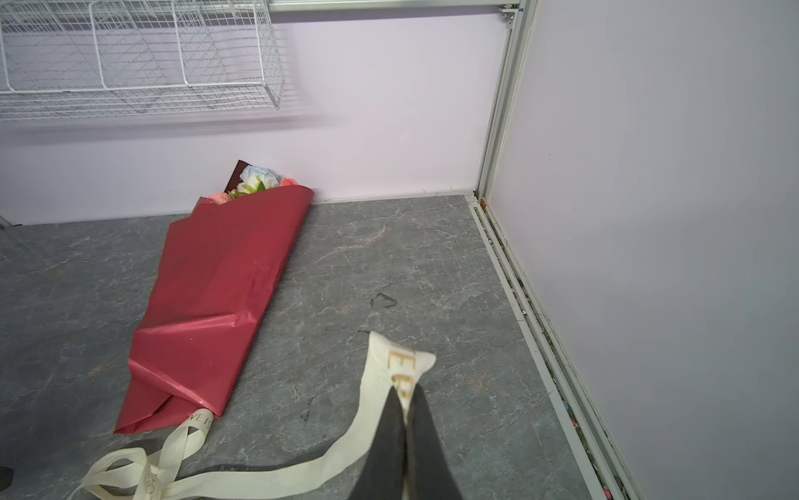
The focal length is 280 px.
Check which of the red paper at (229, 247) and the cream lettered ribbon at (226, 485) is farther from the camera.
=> The red paper.
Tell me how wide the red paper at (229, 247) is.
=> 7.5 inches.
